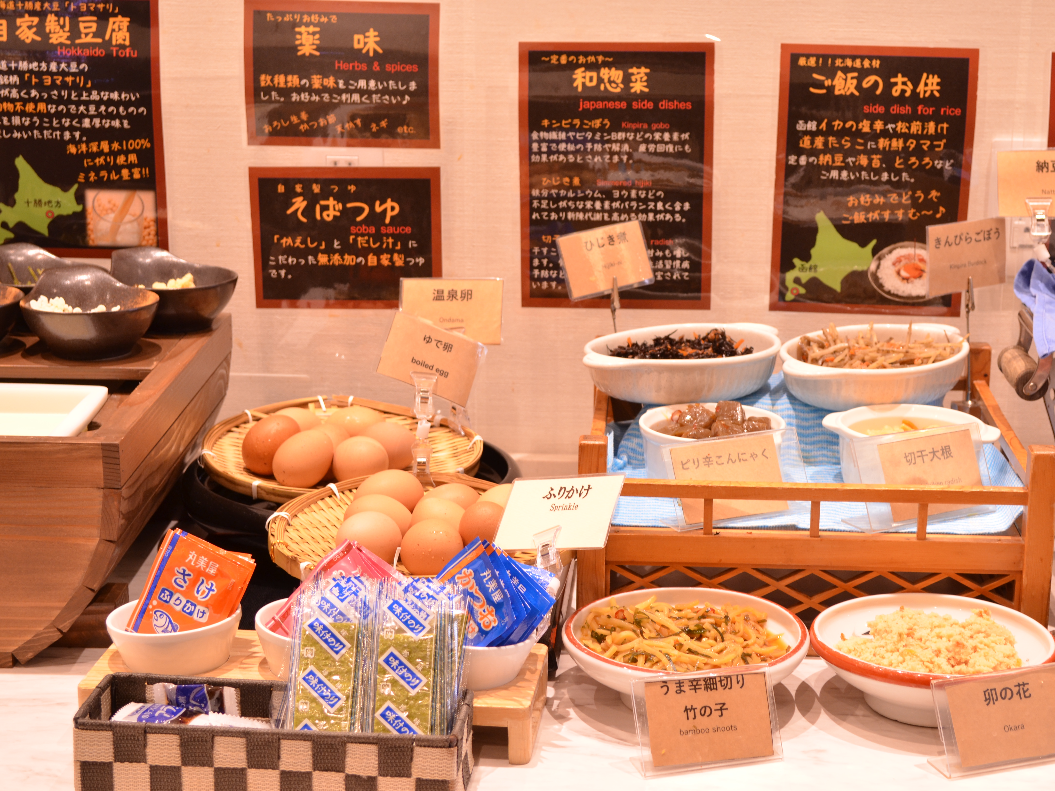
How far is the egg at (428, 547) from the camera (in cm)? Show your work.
Edges: (401, 547), (463, 547)
Physical size ~ 4.5 cm
Apparent size = 463 - 401 = 62 px
Focal length ~ 1980 px
Distance from the camera = focal length * physical size / apparent size = 1980 * 4.5 / 62 = 143.7 cm
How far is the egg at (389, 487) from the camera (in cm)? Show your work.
Edges: (361, 483), (422, 496)
Physical size ~ 4.7 cm
Apparent size = sqrt((422 - 361)**2 + (496 - 483)**2) = 62 px
Distance from the camera = focal length * physical size / apparent size = 1980 * 4.7 / 62 = 150.1 cm
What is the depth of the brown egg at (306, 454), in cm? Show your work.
Edges: (273, 458), (332, 458)
Physical size ~ 4.6 cm
Apparent size = 332 - 273 = 59 px
Distance from the camera = focal length * physical size / apparent size = 1980 * 4.6 / 59 = 154.4 cm
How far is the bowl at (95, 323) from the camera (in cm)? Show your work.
Edges: (20, 306), (157, 306)
Physical size ~ 10.9 cm
Apparent size = 157 - 20 = 137 px
Distance from the camera = focal length * physical size / apparent size = 1980 * 10.9 / 137 = 157.5 cm
